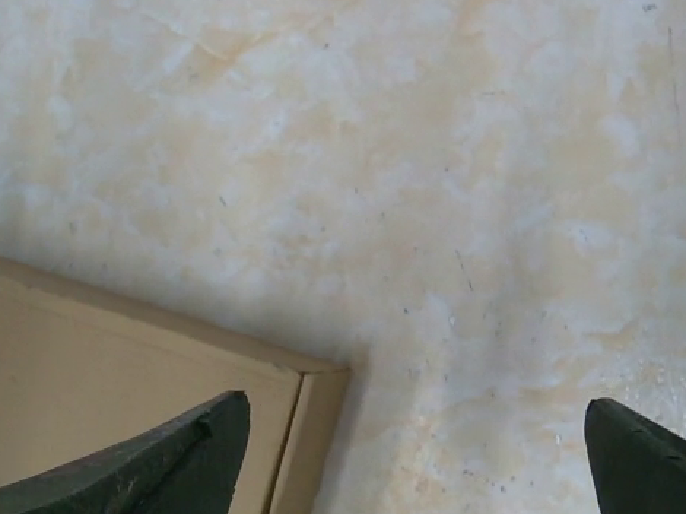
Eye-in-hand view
What's the along-axis gap between the gripper tips and the cardboard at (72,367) in centimetres?
9.1cm forward.
Lateral offset direction of the cardboard relative to the TCP: left or right?
I'm going with left.
